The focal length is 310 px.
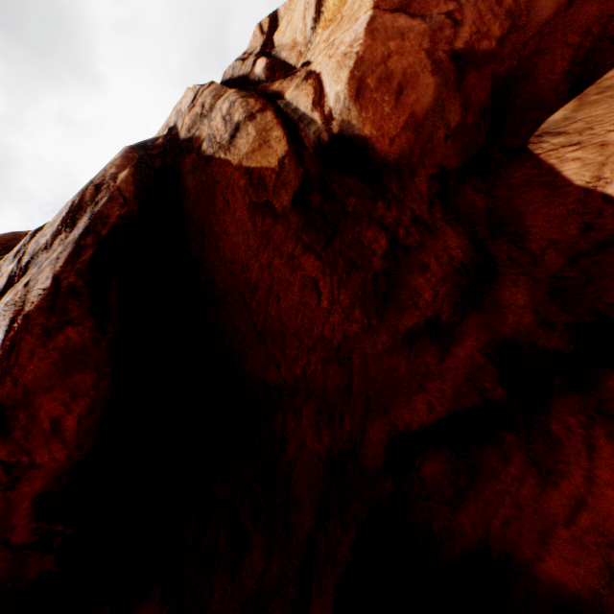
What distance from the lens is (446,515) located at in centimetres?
240

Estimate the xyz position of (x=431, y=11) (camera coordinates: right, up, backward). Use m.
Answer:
(1.48, 3.52, -3.65)

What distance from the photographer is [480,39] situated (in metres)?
3.59

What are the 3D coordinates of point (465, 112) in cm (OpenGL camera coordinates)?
(181, 221, -349)

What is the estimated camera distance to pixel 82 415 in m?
3.25

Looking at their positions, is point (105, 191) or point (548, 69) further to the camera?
point (105, 191)

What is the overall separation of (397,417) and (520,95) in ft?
12.6

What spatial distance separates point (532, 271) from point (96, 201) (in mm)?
5550

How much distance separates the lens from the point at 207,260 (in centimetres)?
435

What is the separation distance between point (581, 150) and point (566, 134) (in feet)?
0.82

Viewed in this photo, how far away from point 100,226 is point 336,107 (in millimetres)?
3353

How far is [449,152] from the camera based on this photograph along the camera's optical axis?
11.9 feet

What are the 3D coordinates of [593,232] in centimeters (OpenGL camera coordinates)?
(256, 66, -274)

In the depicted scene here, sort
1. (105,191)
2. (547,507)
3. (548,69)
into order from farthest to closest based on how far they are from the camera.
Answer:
1. (105,191)
2. (548,69)
3. (547,507)

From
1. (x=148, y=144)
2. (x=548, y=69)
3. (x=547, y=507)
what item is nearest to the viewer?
(x=547, y=507)

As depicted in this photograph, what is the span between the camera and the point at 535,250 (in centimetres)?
301

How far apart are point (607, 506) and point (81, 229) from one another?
564cm

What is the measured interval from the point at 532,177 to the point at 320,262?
7.68 feet

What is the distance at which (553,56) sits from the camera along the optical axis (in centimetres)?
335

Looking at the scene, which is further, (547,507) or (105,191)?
(105,191)

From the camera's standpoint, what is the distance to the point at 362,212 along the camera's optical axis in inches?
147

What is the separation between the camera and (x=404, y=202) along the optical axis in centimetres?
364

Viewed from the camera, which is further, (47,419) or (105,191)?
(105,191)
